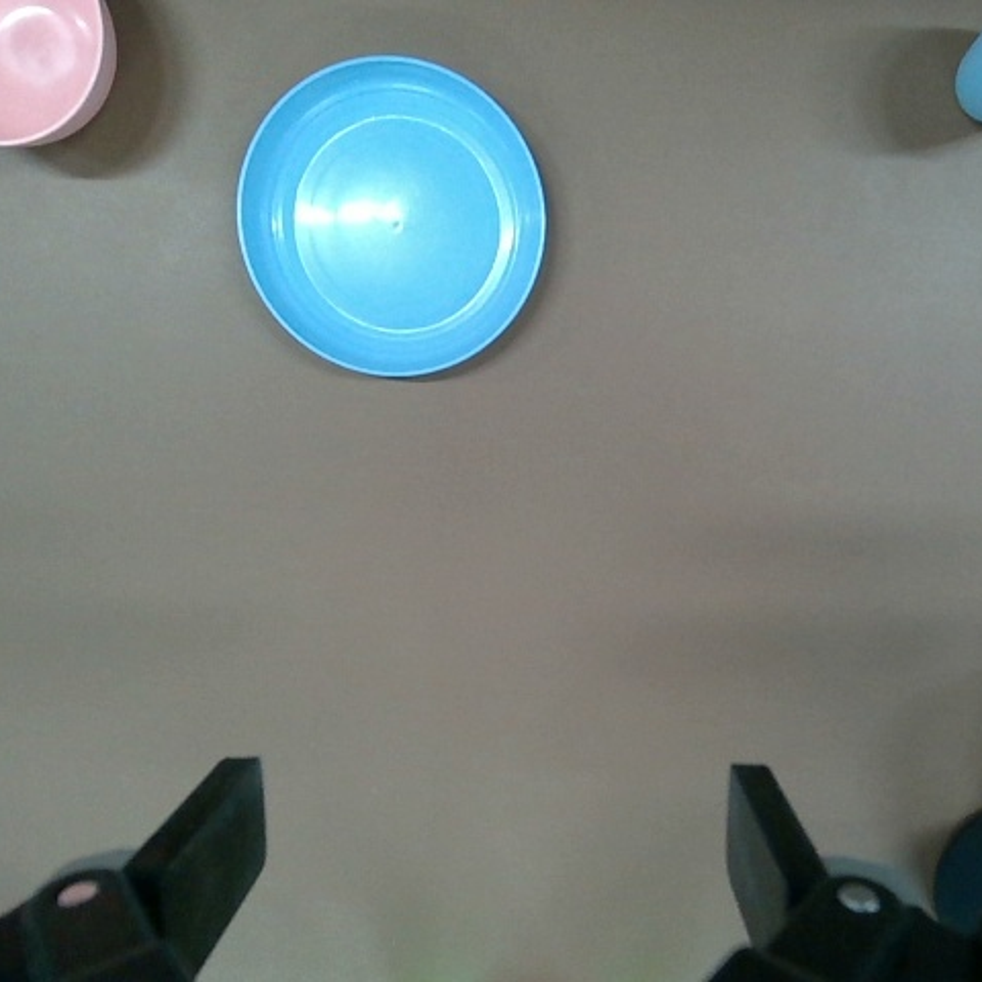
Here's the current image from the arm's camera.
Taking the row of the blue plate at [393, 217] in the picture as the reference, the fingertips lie below it.
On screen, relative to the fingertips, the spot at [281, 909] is lower.
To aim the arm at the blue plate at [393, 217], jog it 94 mm left and 201 mm up.
